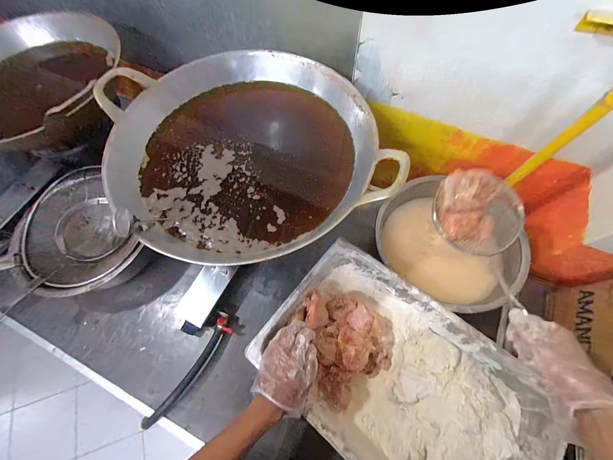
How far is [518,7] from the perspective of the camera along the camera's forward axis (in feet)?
1.556

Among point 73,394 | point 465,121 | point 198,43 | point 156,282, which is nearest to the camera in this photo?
point 465,121

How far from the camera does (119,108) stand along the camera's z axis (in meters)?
0.563

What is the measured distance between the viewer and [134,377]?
637 millimetres

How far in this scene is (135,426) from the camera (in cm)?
132.2

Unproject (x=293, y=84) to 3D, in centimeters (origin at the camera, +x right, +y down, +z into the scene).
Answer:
(-3.2, -36.9, 66.3)

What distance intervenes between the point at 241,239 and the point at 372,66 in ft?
1.671

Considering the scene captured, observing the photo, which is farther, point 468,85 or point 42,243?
point 42,243

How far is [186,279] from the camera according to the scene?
72.4cm

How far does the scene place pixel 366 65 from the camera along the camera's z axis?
0.628 meters

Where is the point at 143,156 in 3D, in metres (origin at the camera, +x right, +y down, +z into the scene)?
(-0.360, -0.162, 0.578)

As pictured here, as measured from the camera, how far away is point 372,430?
0.559 m

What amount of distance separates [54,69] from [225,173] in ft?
2.327

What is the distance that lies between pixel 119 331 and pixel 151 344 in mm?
93

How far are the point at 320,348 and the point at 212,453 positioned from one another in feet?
0.867

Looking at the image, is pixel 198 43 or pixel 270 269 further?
pixel 198 43

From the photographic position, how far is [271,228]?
1.689 feet

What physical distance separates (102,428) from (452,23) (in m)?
2.056

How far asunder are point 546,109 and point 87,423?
2.135 meters

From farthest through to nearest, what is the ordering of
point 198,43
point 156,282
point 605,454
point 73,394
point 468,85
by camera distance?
point 73,394
point 198,43
point 156,282
point 468,85
point 605,454

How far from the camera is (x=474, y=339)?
1.712 ft

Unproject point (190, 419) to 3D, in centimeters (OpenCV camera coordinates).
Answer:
(-26.3, 42.9, 59.2)

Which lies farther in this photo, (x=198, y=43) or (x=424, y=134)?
(x=198, y=43)
